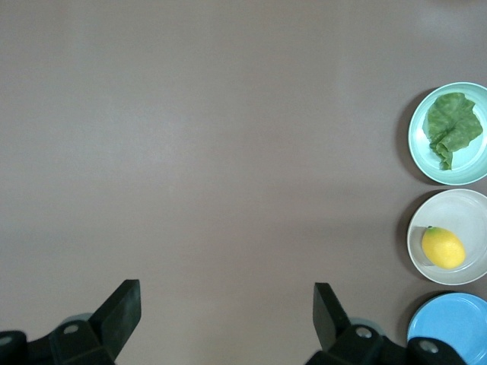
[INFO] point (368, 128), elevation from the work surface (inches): 0.0
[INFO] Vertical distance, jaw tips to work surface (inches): 17.0
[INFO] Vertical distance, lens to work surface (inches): 23.3
